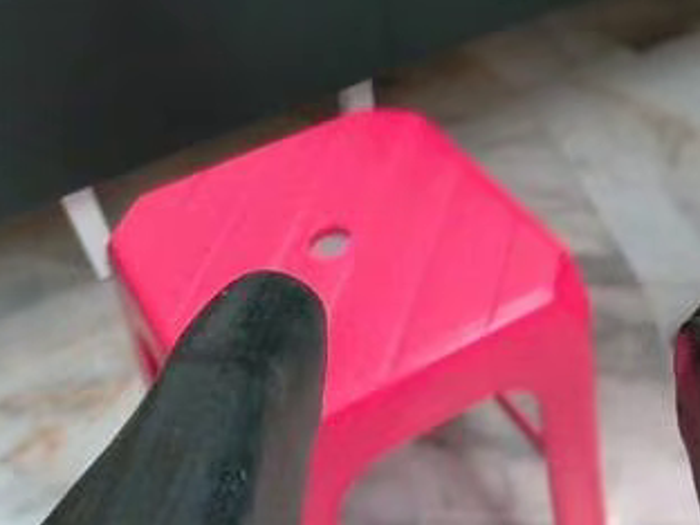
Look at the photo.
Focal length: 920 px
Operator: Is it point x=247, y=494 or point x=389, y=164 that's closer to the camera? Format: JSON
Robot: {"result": "point x=247, y=494"}
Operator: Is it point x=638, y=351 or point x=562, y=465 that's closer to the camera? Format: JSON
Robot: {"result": "point x=562, y=465"}
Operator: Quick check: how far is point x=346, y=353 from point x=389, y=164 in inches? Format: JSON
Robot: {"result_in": 7.4}
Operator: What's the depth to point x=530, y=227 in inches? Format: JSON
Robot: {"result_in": 24.8}
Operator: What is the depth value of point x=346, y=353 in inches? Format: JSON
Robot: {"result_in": 22.1}
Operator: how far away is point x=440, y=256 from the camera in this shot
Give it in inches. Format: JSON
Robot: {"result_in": 24.2}
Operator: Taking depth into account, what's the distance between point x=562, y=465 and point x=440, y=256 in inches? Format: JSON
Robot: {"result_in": 8.1}
